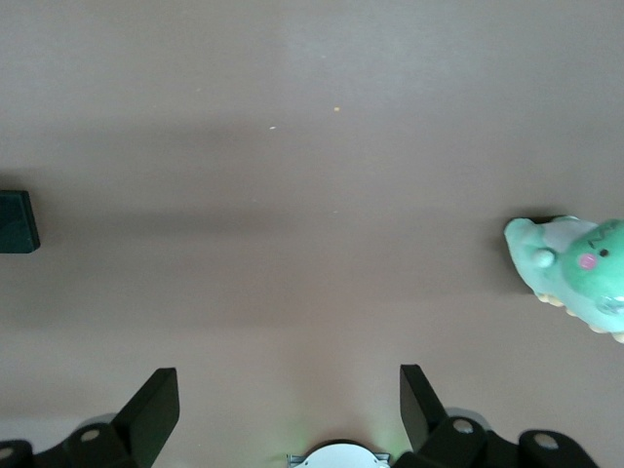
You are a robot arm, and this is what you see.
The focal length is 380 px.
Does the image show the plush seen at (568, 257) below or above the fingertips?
The plush seen at (568, 257) appears above the fingertips in the image.
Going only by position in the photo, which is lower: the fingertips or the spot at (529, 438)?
In the photo, the spot at (529, 438) appears lower than the fingertips.
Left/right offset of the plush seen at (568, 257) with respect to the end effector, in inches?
Roughly 12 inches right for the plush seen at (568, 257).
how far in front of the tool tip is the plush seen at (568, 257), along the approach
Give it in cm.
Something like 26 centimetres.
